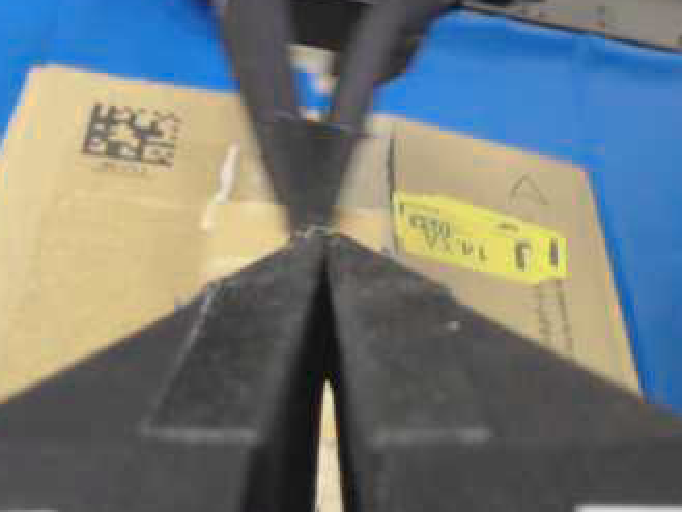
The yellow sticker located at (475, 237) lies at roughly 45 centimetres from the camera.
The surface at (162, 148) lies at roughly 44 centimetres from the camera.
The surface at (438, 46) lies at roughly 75 centimetres from the camera.
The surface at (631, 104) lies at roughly 75 centimetres from the camera.
